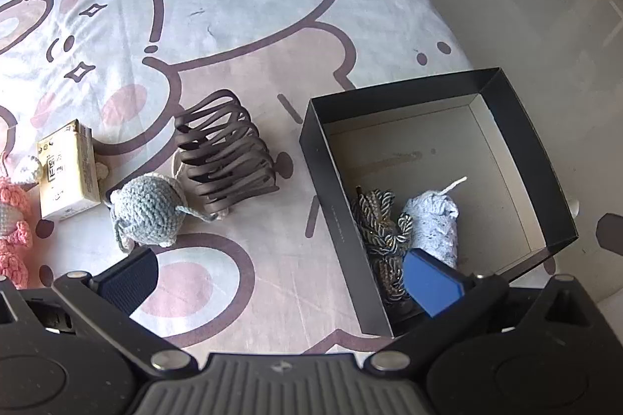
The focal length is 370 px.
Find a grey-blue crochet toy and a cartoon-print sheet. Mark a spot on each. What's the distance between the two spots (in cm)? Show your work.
Grey-blue crochet toy: pixel (149, 207), depth ≈ 24.6 cm
Cartoon-print sheet: pixel (232, 1), depth ≈ 40.1 cm
Gap in the image plane ≈ 22.3 cm
Depth gap = 40.1 - 24.6 = 15.5 cm
Total distance = √(gap in the image plane² + depth gap²) = √(22.3² + 15.5²) = 27.2 cm
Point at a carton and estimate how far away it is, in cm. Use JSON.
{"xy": [66, 173], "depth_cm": 27.1}
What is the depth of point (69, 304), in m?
0.07
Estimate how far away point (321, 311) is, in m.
0.28
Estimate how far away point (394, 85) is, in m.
0.28
